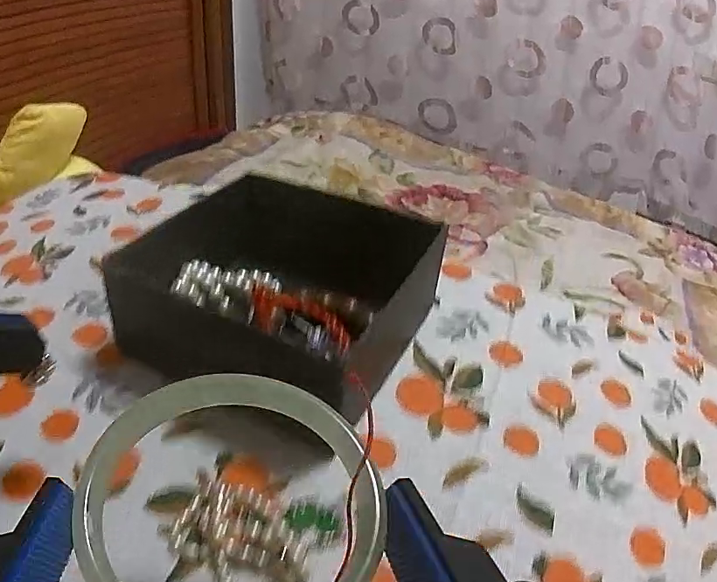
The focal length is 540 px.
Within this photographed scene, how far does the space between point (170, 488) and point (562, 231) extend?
1.10 metres

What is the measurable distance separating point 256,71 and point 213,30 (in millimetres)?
982

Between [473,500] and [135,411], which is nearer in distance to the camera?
[135,411]

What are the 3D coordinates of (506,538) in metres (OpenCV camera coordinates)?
(0.065, 0.097, 0.198)

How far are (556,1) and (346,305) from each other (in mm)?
1897

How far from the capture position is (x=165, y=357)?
241 millimetres

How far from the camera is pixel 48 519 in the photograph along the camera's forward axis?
0.277 feet

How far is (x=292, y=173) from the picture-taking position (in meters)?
1.14

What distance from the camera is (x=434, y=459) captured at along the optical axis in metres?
0.23

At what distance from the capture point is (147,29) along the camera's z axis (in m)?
1.04

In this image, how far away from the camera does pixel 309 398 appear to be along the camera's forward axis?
136 mm

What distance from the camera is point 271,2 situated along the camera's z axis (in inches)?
80.57

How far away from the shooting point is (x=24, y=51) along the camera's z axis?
30.06 inches

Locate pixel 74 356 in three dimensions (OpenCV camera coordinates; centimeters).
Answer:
(-14.8, 3.3, 25.3)

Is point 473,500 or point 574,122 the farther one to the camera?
point 574,122

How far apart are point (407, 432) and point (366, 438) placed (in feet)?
0.07

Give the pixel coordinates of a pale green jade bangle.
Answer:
[227,524]

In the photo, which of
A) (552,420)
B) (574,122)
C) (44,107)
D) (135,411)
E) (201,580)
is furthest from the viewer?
(574,122)
